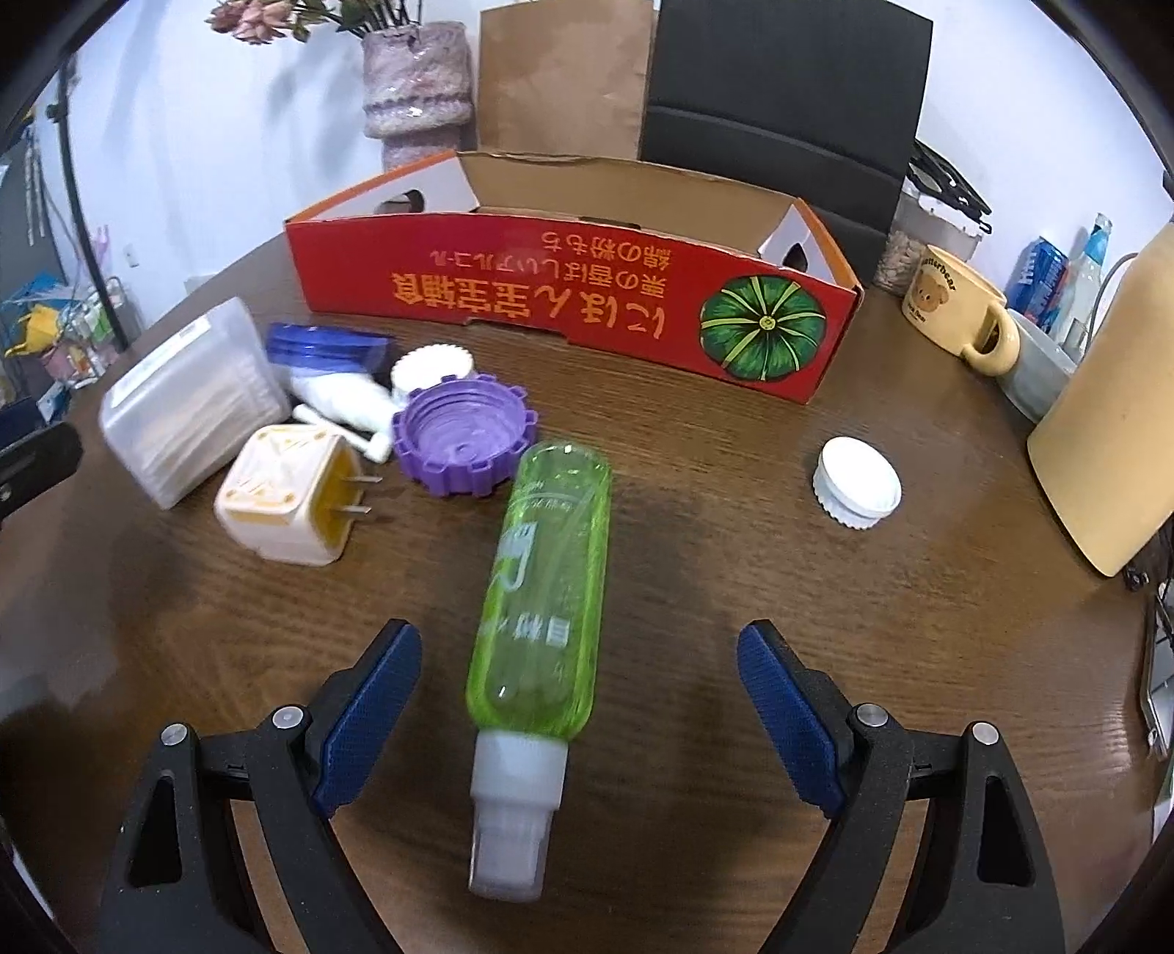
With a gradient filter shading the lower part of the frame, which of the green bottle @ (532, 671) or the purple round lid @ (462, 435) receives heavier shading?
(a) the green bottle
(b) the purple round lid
(a) the green bottle
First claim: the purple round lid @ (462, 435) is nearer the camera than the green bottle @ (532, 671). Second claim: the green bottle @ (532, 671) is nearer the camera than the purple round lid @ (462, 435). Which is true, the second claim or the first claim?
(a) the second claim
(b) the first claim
(a) the second claim
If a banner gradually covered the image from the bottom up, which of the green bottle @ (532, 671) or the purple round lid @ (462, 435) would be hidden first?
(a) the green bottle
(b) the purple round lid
(a) the green bottle
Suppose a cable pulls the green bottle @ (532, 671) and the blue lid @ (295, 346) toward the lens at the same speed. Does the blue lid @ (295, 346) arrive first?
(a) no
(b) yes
(a) no
